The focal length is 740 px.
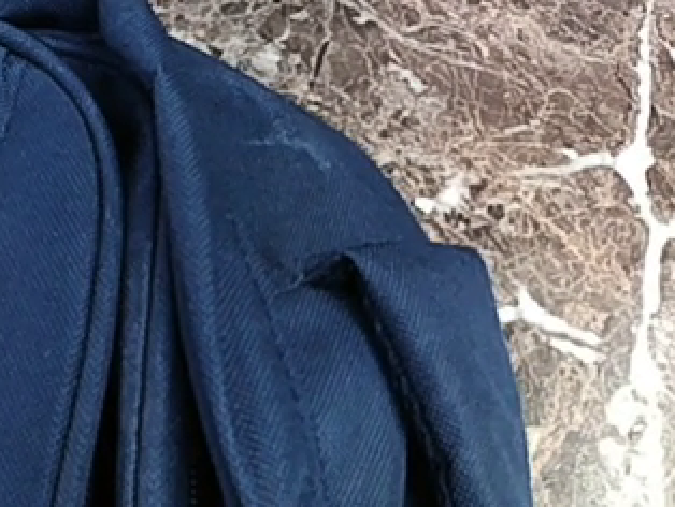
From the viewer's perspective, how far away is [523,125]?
0.243m

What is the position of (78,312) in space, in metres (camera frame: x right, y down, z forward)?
(-0.043, 0.010, 0.118)

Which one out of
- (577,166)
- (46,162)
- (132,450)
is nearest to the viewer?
(132,450)

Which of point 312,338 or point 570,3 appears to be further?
point 570,3

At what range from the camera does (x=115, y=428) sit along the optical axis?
114mm

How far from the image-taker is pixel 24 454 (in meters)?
0.109

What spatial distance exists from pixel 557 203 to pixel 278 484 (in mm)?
163

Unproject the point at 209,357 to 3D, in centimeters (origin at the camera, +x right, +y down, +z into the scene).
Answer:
(-1.9, 1.6, 10.8)

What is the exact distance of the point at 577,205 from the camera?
0.759ft

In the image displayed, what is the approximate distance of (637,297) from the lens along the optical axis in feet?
0.718

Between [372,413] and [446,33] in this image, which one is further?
[446,33]

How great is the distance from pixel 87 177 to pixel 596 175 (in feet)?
0.558

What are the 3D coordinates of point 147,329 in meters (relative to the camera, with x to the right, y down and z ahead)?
(-0.030, 0.013, 0.116)

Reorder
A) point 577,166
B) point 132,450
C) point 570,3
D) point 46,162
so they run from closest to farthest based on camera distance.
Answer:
point 132,450 → point 46,162 → point 577,166 → point 570,3

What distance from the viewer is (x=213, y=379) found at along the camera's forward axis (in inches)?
4.18

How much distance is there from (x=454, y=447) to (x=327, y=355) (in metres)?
0.026

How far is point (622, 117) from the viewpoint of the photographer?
0.806 ft

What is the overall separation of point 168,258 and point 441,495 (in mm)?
60

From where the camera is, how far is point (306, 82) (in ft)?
0.809

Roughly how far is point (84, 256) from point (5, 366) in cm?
2.4

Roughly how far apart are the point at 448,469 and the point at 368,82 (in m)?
0.161

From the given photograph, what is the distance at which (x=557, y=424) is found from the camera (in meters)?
0.203

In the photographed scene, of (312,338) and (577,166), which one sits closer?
(312,338)
